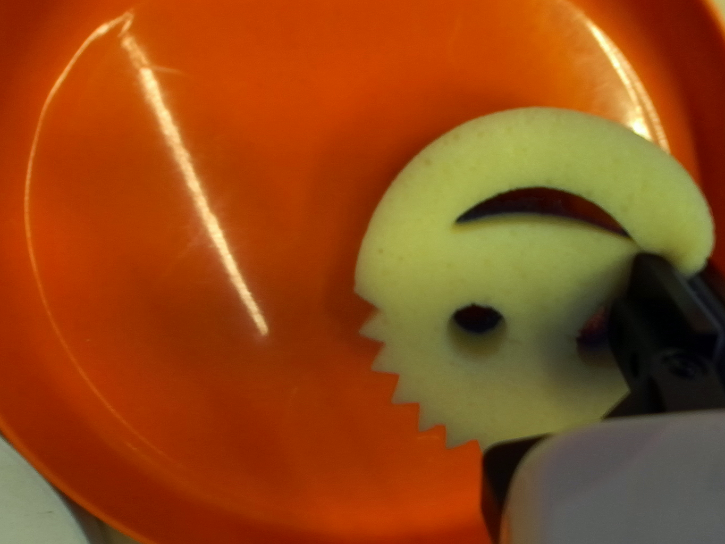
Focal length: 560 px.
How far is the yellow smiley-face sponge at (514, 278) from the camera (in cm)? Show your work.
Physical size ≈ 10.3 cm
Edges: (422, 429), (611, 121)
Apparent size = √((611 - 422)² + (429 - 121)²) = 361 px
Distance = focal length × physical size / apparent size = 560 × 10.3 / 361 = 16.0 cm
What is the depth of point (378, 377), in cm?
21.0
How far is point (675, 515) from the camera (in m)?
0.065
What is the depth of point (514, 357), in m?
0.162
